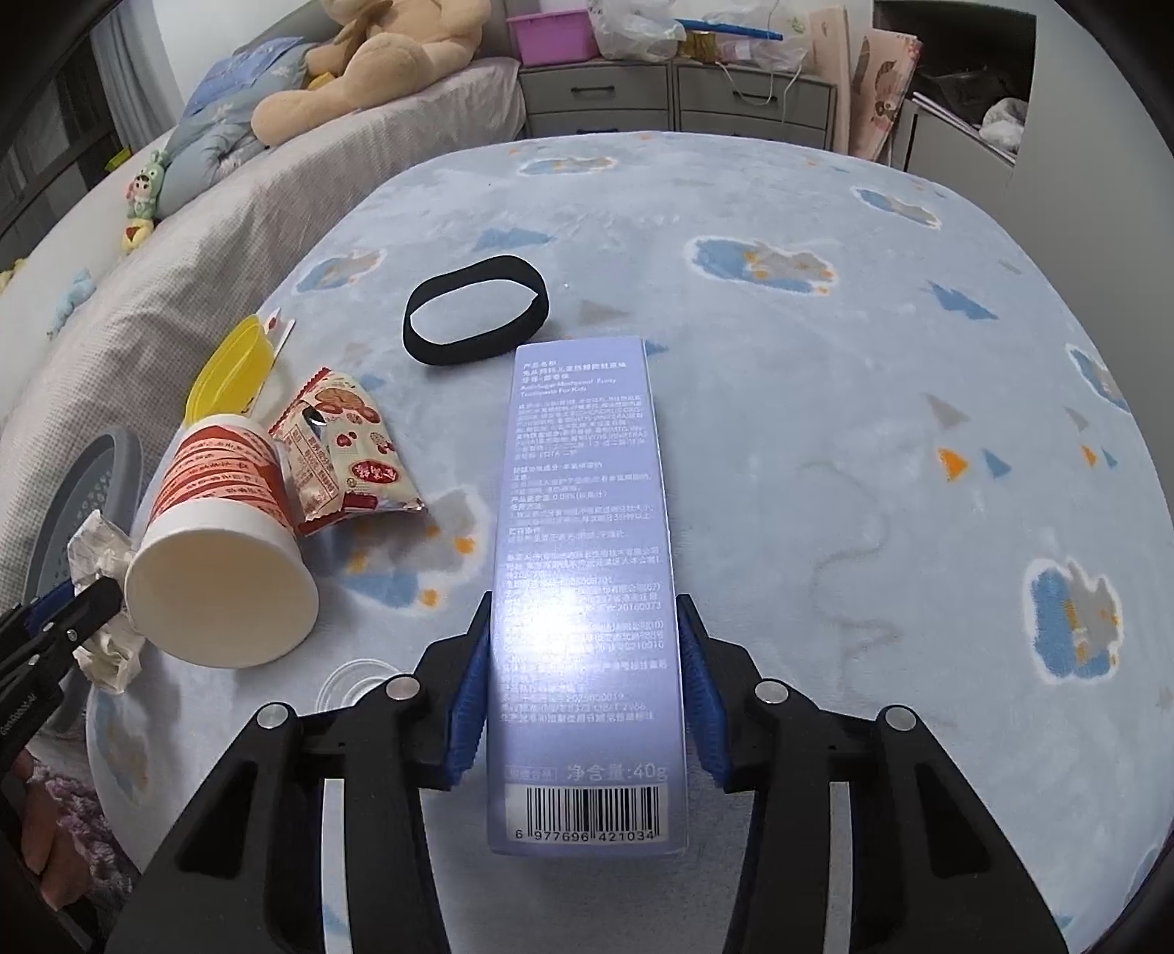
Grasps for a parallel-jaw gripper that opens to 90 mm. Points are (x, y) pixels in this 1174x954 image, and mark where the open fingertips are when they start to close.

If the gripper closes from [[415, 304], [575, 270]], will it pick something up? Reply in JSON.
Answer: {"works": false, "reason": "misses"}

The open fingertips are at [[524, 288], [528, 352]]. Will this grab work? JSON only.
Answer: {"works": true}

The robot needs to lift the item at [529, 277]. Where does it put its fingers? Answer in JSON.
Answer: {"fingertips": [[399, 344], [576, 316]]}

